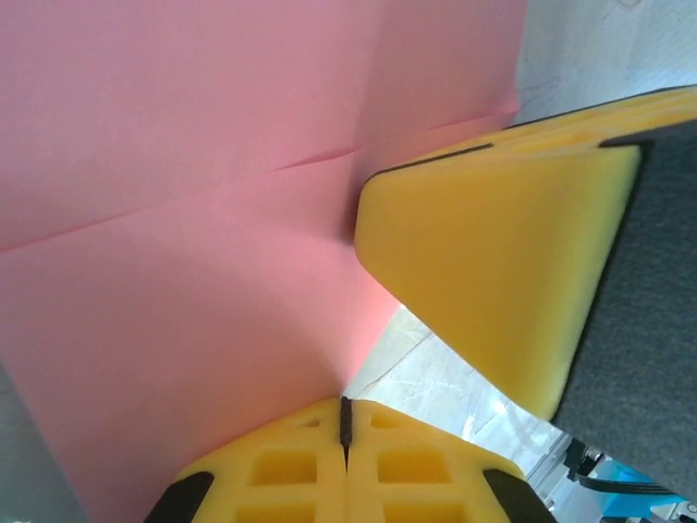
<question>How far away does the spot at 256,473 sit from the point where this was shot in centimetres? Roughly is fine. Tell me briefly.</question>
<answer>Somewhere near 7 cm.</answer>
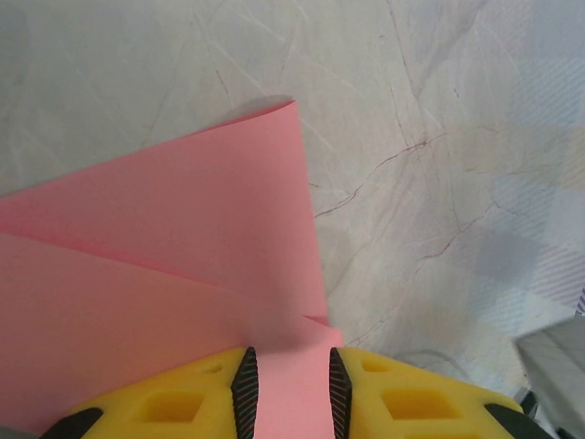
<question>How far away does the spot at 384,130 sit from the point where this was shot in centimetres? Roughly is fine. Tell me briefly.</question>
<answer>Somewhere near 11 cm.</answer>
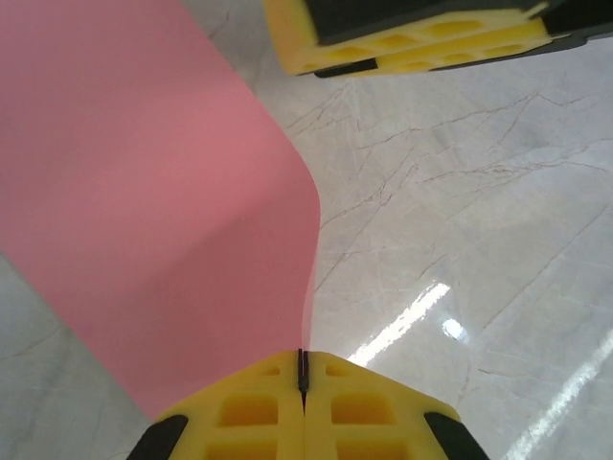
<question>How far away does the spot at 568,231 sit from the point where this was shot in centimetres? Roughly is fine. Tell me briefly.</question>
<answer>Somewhere near 19 cm.</answer>
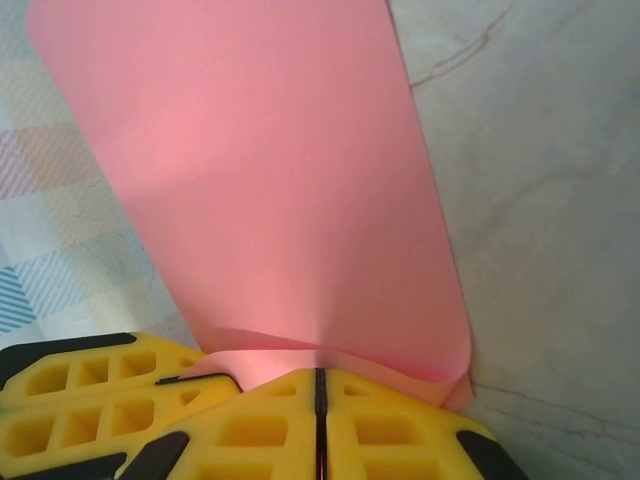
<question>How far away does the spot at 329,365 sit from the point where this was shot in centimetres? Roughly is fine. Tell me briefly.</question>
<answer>Somewhere near 9 cm.</answer>
